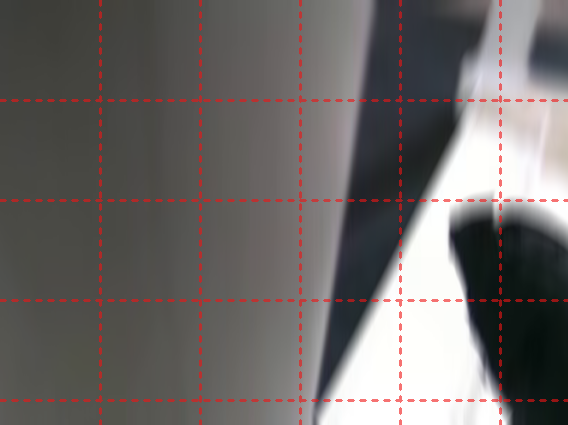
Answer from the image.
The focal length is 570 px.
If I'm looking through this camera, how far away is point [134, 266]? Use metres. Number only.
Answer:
0.053
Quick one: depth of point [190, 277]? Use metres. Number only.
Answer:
0.057
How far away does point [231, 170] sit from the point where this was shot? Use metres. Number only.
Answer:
0.054
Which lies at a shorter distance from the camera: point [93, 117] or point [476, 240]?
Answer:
point [93, 117]
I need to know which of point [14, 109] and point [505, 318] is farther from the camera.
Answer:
point [505, 318]
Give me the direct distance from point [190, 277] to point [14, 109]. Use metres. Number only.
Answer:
0.030
